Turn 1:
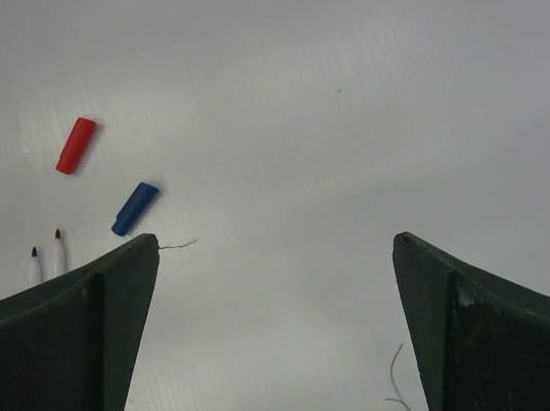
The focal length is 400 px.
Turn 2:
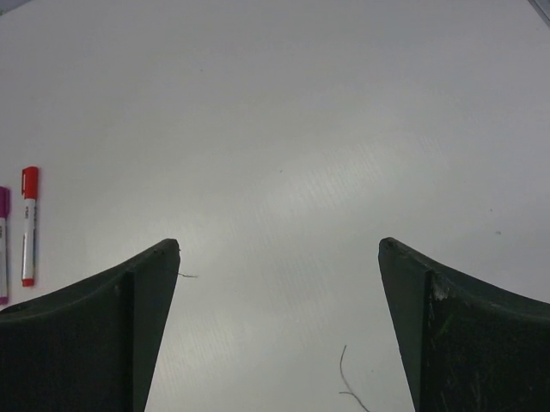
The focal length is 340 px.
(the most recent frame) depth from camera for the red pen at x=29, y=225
14.9 inches.

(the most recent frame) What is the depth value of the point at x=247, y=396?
11.4 inches.

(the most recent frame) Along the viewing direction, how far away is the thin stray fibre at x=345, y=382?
10.9 inches.

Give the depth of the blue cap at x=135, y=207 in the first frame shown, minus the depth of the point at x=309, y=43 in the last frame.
-3.9 inches.

